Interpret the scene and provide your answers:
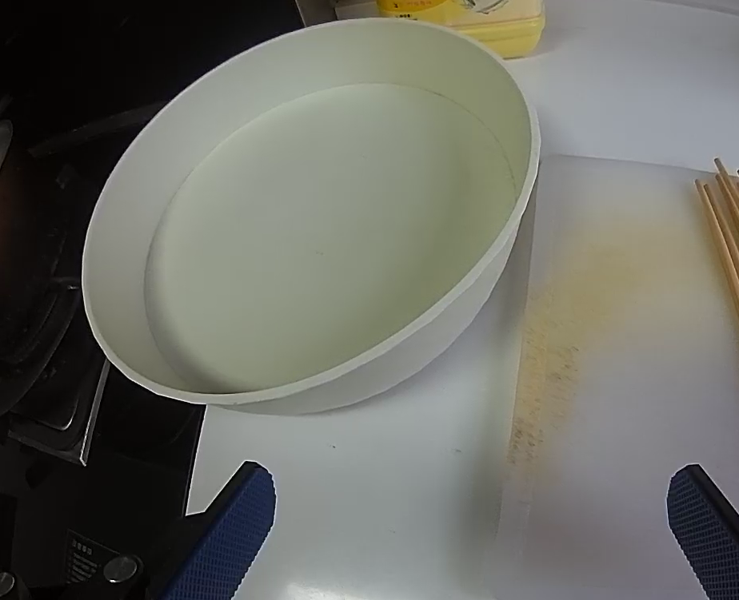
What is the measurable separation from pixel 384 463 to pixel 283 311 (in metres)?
0.103

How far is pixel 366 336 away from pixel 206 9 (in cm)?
34.5

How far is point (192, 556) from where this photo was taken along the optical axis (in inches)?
3.00

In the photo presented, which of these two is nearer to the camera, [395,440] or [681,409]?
[681,409]

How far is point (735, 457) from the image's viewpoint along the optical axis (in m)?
0.184

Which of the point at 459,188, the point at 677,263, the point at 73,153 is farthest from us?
the point at 73,153

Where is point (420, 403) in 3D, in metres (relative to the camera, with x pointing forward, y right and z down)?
(0.260, 0.027, 0.056)

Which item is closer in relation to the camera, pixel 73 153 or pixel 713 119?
pixel 713 119

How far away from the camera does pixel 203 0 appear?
369 millimetres

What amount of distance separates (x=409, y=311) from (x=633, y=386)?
0.124 meters

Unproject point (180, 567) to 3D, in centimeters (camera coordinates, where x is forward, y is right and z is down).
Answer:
(7.3, -3.6, 4.5)

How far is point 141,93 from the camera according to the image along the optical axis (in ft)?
1.574

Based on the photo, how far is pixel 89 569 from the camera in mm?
266

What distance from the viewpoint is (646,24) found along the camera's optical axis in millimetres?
357

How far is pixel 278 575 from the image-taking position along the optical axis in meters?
0.235

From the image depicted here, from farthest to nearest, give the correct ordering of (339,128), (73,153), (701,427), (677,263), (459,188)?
1. (73,153)
2. (339,128)
3. (459,188)
4. (677,263)
5. (701,427)

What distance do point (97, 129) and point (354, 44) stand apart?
1.261 feet

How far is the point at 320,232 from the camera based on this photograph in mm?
305

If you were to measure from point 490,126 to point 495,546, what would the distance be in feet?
0.836

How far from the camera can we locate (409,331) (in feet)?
0.631

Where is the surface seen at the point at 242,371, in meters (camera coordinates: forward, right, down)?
(0.272, -0.073, 0.039)

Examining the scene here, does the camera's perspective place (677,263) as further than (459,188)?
No

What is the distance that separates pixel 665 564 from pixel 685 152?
0.279 m
